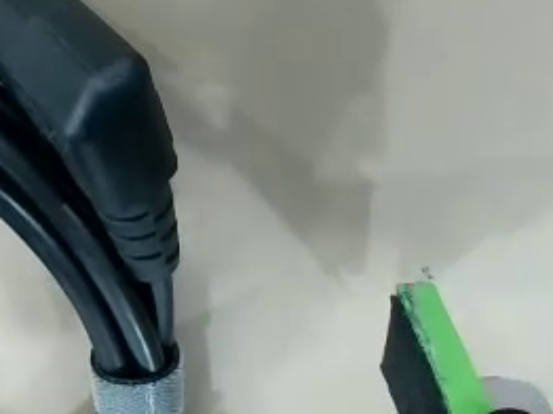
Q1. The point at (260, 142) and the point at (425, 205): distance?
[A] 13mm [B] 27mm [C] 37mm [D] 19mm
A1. [C]

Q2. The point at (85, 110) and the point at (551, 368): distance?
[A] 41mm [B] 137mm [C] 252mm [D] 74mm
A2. [B]

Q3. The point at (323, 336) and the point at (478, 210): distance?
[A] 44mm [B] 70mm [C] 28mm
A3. [A]

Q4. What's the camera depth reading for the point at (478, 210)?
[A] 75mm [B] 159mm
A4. [B]

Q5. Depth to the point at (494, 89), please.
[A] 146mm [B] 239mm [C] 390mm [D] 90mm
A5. [A]

